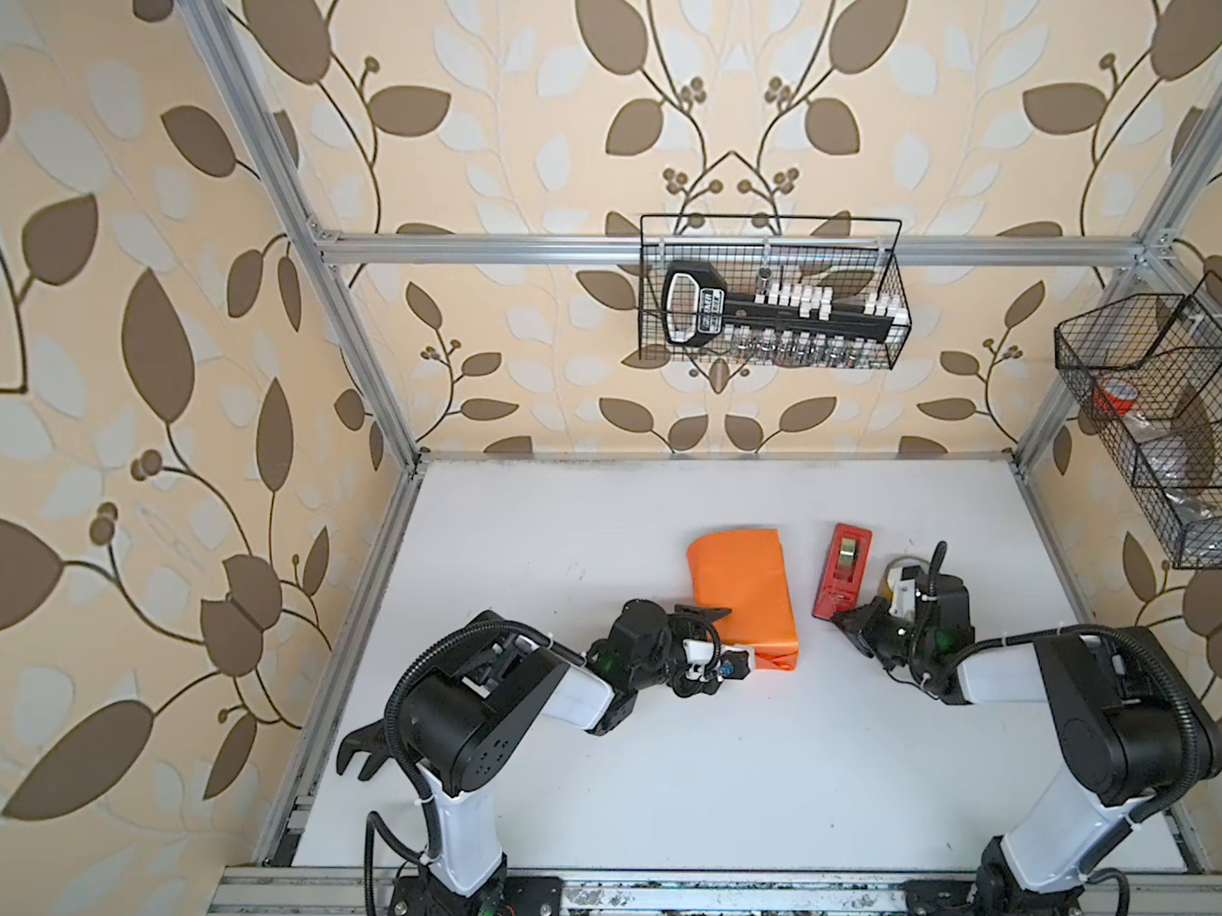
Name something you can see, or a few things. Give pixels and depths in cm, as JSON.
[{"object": "black socket tool set", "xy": [697, 307], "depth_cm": 85.4}, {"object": "red capped item in basket", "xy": [1111, 399], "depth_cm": 81.6}, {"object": "aluminium front rail", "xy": [245, 914], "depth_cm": 76.8}]
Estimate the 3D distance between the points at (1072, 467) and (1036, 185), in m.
0.50
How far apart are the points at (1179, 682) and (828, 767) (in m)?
0.49
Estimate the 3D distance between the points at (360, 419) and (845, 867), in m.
1.02
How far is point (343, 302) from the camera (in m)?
1.00
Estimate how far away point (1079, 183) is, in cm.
87.2
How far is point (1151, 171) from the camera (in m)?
0.86
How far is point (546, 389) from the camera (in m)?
1.14
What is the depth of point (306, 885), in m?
0.79
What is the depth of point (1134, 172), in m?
0.86
